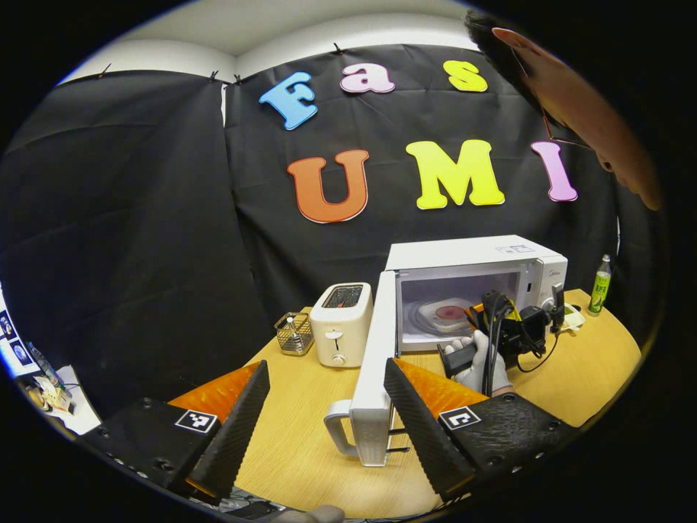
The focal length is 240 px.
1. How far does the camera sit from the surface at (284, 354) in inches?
roughly 21.8in
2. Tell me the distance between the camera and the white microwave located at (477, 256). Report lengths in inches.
roughly 17.5in
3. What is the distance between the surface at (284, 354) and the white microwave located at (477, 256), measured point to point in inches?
roughly 21.4in
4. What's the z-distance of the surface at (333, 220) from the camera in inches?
roughly 32.7in
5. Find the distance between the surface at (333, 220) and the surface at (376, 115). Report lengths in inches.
roughly 20.3in
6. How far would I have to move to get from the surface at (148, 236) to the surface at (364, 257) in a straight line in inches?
roughly 29.6in
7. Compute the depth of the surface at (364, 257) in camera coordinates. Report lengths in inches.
roughly 33.1in
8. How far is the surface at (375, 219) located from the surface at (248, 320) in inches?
roughly 26.4in
